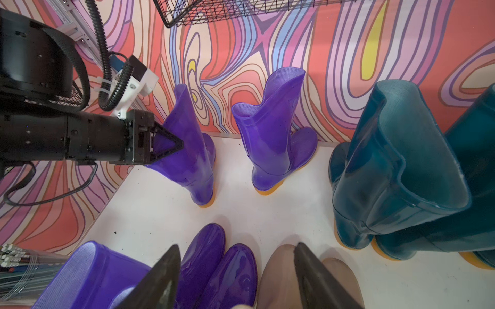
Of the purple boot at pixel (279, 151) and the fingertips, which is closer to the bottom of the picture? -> The fingertips are nearer the bottom of the picture than the purple boot at pixel (279, 151).
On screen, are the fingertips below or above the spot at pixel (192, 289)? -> The fingertips appear above the spot at pixel (192, 289) in the image.
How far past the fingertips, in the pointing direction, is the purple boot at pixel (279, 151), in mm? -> Approximately 249 mm.
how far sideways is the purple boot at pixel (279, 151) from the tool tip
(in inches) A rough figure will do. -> Close to 3 in right.
